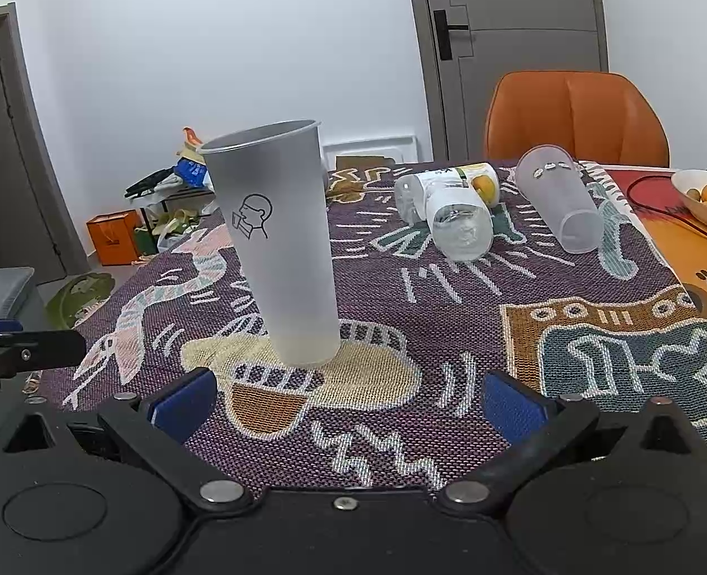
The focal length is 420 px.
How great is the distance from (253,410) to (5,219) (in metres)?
3.297

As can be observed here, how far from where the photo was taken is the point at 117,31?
5.790 ft

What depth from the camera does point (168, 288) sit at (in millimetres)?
496

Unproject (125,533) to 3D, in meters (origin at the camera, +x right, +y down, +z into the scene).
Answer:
(-0.030, 0.033, 0.043)

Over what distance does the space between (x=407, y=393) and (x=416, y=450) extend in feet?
0.169

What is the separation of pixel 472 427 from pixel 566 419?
0.623 feet

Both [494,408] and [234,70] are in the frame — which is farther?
[234,70]

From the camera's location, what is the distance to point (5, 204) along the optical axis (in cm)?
224.5

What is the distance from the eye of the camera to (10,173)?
2141 millimetres

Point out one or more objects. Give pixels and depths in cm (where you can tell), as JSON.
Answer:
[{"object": "orange chair", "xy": [577, 117], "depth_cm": 85.7}, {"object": "clear bottle", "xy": [460, 227]}]

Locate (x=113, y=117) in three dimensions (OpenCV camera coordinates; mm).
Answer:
(-1449, -1016, 2064)

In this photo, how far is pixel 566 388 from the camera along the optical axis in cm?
26.1

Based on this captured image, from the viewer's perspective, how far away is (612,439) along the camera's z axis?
2.97 inches

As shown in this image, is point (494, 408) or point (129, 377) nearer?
point (494, 408)

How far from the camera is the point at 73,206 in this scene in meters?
2.403

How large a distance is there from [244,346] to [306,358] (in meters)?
0.071

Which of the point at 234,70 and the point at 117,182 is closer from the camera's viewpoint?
the point at 234,70

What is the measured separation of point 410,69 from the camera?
170.7 centimetres
